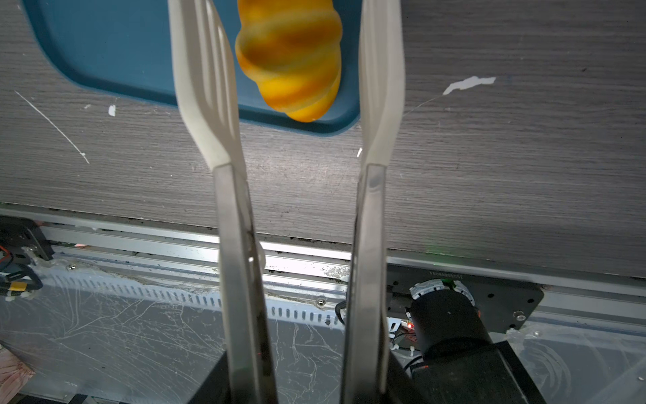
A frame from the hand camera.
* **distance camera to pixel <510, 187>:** 7.8 inches
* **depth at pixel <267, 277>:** 11.3 inches
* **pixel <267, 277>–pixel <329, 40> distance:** 9.6 inches
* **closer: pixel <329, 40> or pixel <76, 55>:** pixel <329, 40>
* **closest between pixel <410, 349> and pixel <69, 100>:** pixel <69, 100>
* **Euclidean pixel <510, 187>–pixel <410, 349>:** 8.7 inches
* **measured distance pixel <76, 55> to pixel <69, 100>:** 1.8 inches
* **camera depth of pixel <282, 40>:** 4.9 inches
